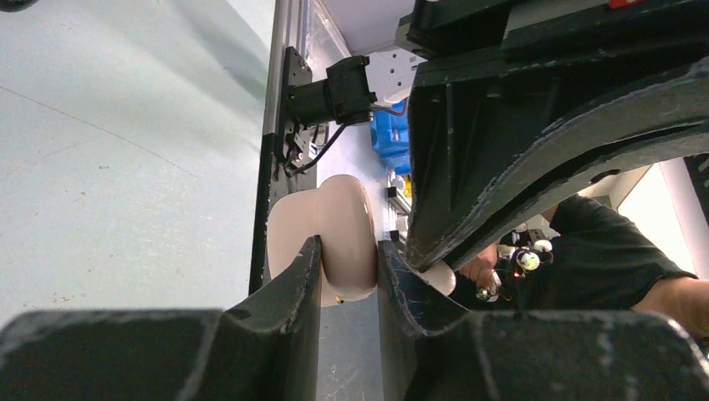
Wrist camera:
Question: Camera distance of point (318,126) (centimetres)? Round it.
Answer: Approximately 58 centimetres.

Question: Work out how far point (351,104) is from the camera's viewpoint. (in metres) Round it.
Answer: Approximately 0.49 metres.

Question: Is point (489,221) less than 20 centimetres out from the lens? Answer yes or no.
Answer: Yes.

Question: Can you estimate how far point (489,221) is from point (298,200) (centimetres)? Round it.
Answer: Approximately 8 centimetres.

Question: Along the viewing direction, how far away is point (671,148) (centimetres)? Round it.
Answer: Approximately 10 centimetres.

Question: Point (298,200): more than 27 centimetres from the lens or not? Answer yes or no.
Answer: No.

